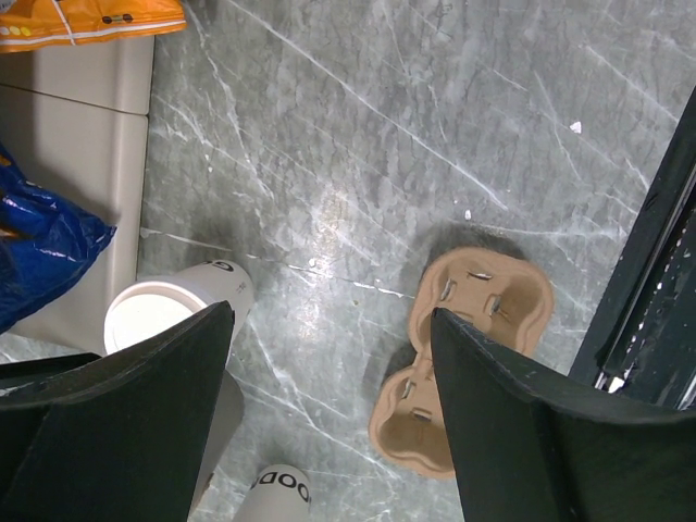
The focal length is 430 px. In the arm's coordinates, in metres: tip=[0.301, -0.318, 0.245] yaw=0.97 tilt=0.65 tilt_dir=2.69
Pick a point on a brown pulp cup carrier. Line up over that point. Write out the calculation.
Brown pulp cup carrier: at (496, 290)
Spot straight below the gripper: (370, 223)
Gap right in the picture ≈ 0.113 m
Gap up in the picture ≈ -0.057 m
Picture right, in the arm's axes = (cos(yaw), sin(yaw)) = (cos(0.97), sin(0.97)) = (0.565, 0.825)
Picture up, in the arm's axes = (-sin(yaw), cos(yaw)) = (-0.825, 0.565)
Move = gap right × picture right + gap up × picture up = 0.113 × (0.565, 0.825) + (-0.057) × (-0.825, 0.565) = (0.111, 0.061) m
Target = tip + move = (0.301, -0.318) + (0.111, 0.061) = (0.412, -0.257) m
Length of the move = √(0.111² + 0.061²) = 0.127 m
Lined up to begin with (within 0.02 m)? 0.127 ≥ 0.02, so no
